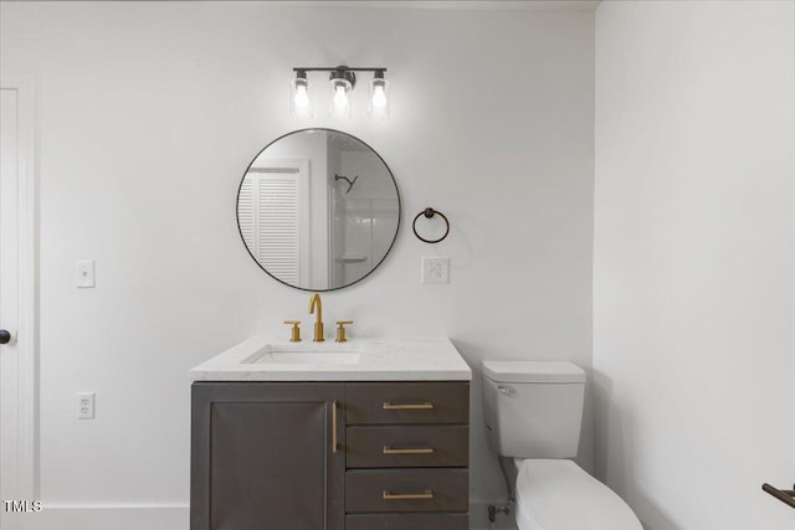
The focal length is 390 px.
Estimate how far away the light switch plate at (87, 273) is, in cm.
177.0
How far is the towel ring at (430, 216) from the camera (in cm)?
181.9
